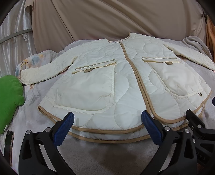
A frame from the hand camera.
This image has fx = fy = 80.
Camera-to-pixel column 48, row 81 range? Use a full sentence.
In this image, the depth of pixel column 48, row 81 is roughly 33 centimeters.

Find which of the beige sheet near column 114, row 19 and the bed near column 107, row 158 lies farther from the camera. Use a full sentence.
Measured from the camera, the farther of the beige sheet near column 114, row 19 and the bed near column 107, row 158 is the beige sheet.

the depth at pixel column 62, row 95? Use a full sentence.
Pixel column 62, row 95 is at a depth of 18 centimeters.

For my depth test, please say which of the jacket near column 121, row 83 and the rounded hem near column 107, row 131 is the farther object. Use a full sentence.
Between the jacket near column 121, row 83 and the rounded hem near column 107, row 131, the object deeper in the scene is the jacket.

